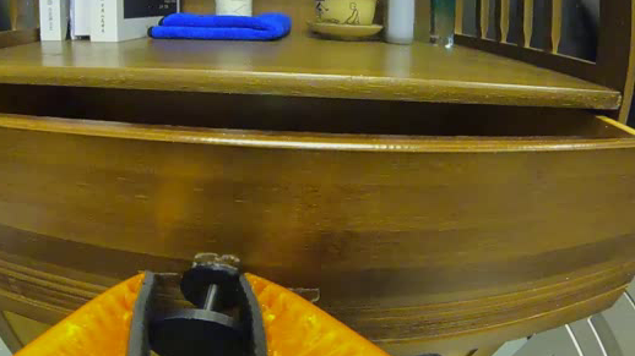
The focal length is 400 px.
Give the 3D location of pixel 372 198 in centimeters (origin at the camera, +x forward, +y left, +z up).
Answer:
(12.3, -1.7, -0.8)

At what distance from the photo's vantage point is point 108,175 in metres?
0.11

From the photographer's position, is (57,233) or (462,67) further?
(462,67)

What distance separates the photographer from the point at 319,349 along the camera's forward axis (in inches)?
3.83

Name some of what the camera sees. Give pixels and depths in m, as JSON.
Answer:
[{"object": "wooden drawer", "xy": [258, 206], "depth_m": 0.121}, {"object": "countertop", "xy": [258, 71], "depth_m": 0.208}, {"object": "saucer", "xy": [346, 32], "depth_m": 0.407}, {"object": "folded blue cloth", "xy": [221, 25], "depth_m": 0.370}]

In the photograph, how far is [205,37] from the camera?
1.202 feet

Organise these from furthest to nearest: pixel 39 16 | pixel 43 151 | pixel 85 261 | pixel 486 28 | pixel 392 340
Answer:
pixel 486 28, pixel 39 16, pixel 392 340, pixel 85 261, pixel 43 151

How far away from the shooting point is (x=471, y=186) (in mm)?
124

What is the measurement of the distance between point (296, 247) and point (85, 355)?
7.4cm

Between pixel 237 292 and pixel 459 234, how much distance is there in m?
0.08

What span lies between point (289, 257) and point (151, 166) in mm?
57

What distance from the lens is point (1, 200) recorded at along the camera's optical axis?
0.386 feet

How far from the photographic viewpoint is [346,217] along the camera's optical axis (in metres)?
0.13

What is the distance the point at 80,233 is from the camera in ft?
0.41

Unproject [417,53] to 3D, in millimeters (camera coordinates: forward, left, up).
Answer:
(346, -97, 124)

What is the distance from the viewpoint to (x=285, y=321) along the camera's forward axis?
11.2cm

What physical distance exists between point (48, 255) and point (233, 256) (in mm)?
76

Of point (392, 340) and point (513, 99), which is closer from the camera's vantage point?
point (392, 340)
